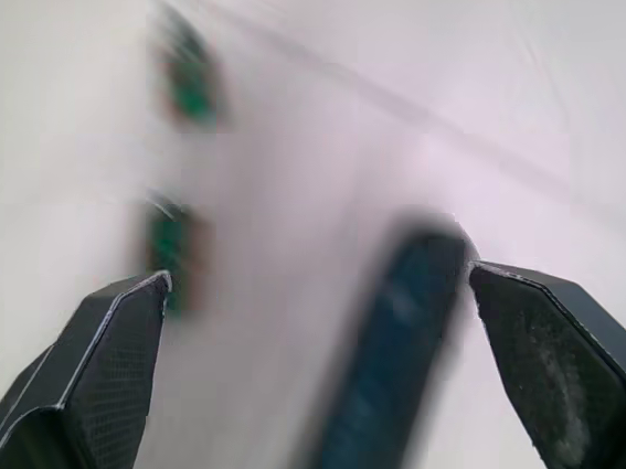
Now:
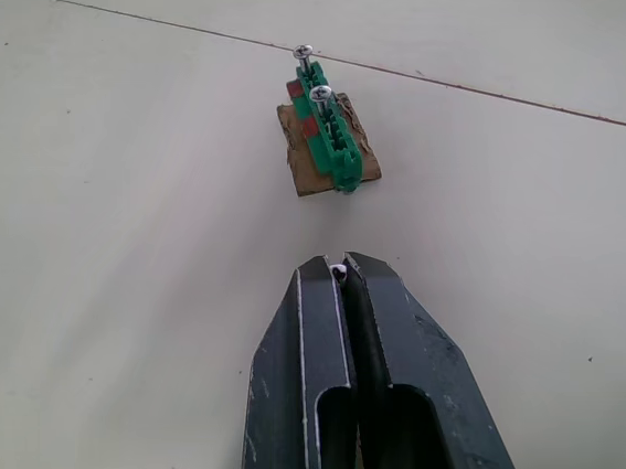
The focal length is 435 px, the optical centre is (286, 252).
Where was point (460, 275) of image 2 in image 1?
[248, 180]
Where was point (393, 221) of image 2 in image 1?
[216, 140]
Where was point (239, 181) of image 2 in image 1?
[114, 98]
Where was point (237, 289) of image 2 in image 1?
[111, 177]
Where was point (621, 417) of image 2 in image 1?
[311, 261]
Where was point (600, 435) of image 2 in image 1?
[299, 269]
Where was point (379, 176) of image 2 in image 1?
[211, 106]
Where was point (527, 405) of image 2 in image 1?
[266, 253]
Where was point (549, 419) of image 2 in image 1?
[276, 261]
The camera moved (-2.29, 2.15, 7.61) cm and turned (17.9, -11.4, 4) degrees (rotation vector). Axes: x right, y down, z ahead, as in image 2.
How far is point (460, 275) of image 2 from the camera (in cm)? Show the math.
Same point in image 1: (248, 180)
Lens distortion: small
Corrected for the turn = (248, 180) rotated by (-17.9, 11.4, -4) degrees = (335, 317)
Parallax in x = 335 - 460 = -125 px
Pixels from centre = 335 - 286 = 49 px
Depth = (focal length * move right - pixels from centre * move ahead) / parallax = (435 * (-2.29) - 49 * 7.61) / (-125) = (-996.15 - 372.89) / (-125) = -1369.04 / (-125) = 11.0 cm
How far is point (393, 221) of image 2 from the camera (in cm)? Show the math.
Same point in image 1: (216, 140)
Lens distortion: small
Corrected for the turn = (216, 140) rotated by (-17.9, 11.4, -4) degrees = (302, 281)
Parallax in x = 302 - 393 = -91 px
Pixels from centre = 302 - 286 = 16 px
Depth = (focal length * move right - pixels from centre * move ahead) / parallax = (435 * (-2.29) - 16 * 7.61) / (-91) = (-996.15 - 121.76) / (-91) = -1117.91 / (-91) = 12.3 cm
